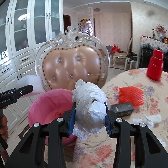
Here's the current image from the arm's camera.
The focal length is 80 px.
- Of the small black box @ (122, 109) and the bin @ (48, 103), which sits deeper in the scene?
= bin
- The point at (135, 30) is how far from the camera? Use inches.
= 65.4
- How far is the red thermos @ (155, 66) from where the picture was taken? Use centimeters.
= 39.4
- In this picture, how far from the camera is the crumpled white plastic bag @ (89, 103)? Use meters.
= 0.096
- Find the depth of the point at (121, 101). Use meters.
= 0.303
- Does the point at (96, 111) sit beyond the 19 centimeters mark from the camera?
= no
